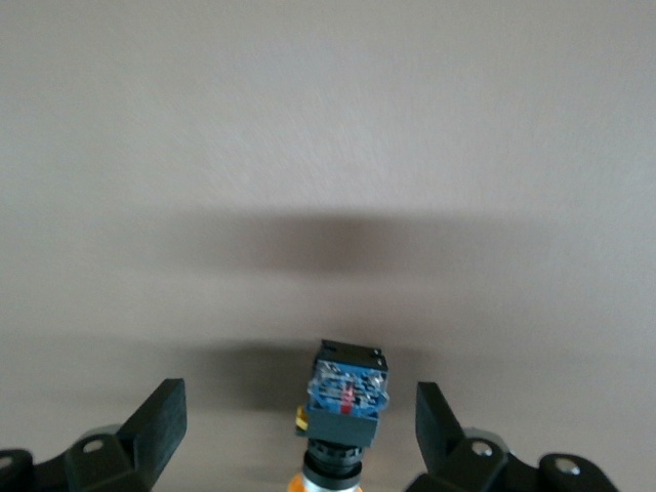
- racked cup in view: Nope.
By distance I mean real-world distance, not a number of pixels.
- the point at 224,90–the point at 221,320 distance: 11.5 cm.
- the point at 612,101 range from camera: 18.8 cm.
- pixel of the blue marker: Not found.
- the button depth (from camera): 18.1 cm.
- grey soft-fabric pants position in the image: Not visible.
